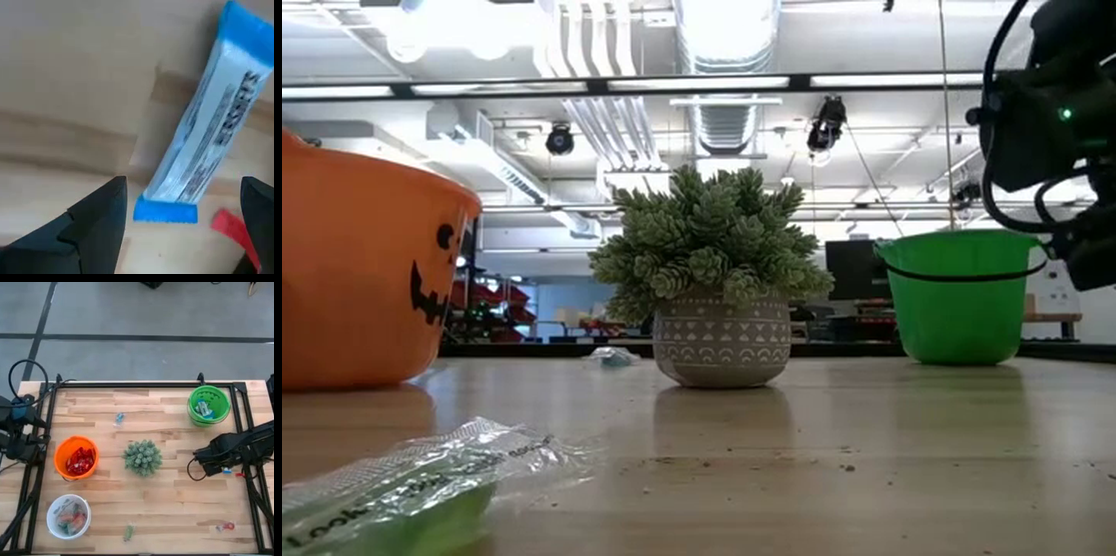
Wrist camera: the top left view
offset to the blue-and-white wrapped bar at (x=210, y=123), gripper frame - Right by 1 cm, up by 3 cm, forward by 1 cm
